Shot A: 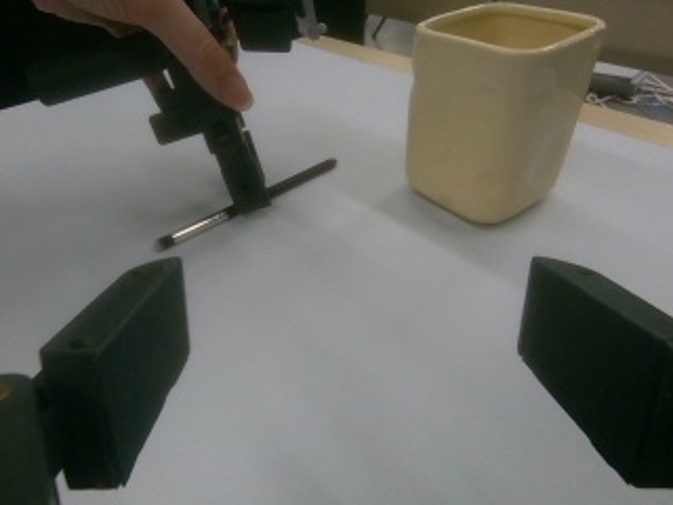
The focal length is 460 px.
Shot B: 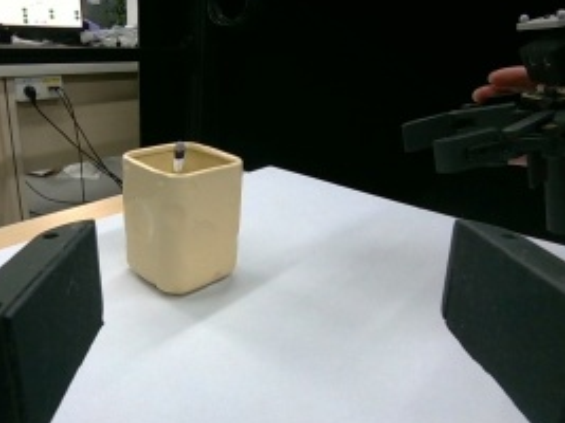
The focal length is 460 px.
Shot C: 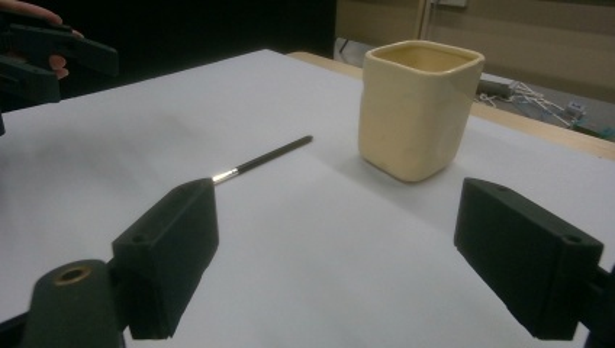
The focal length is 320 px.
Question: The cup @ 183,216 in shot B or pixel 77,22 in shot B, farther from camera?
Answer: pixel 77,22 in shot B

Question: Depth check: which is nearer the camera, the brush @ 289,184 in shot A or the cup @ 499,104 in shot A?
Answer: the cup

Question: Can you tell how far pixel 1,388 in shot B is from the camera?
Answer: 61 millimetres

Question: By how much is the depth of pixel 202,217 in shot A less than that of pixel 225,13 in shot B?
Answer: 1044 millimetres

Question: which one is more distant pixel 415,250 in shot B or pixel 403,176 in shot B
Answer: pixel 403,176 in shot B

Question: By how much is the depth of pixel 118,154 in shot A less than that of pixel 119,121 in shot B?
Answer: 1370 millimetres

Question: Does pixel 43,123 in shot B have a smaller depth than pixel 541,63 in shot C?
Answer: no

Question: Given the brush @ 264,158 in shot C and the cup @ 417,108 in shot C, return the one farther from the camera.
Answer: the brush

